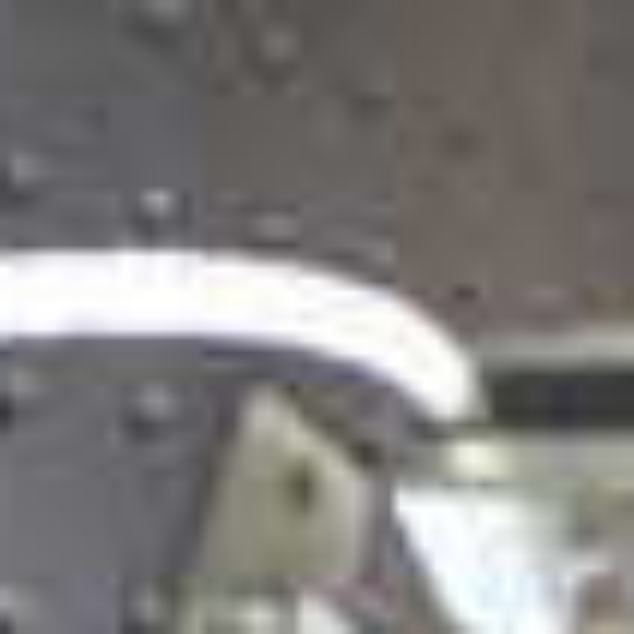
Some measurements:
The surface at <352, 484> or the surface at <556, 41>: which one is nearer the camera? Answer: the surface at <352, 484>
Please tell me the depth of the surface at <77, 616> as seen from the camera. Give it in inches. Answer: 7.2 in
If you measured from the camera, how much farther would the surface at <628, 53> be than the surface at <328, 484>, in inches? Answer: 3.0 in
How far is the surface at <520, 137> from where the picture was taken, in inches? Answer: 10.3 in
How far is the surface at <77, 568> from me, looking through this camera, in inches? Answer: 7.2 in
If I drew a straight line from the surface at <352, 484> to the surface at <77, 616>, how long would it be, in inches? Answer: 2.2 in
